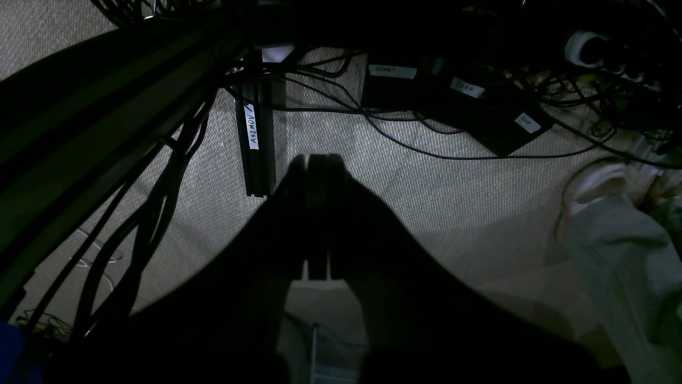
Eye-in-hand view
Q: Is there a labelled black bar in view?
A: yes
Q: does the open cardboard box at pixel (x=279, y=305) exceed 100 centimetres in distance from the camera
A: not in this picture
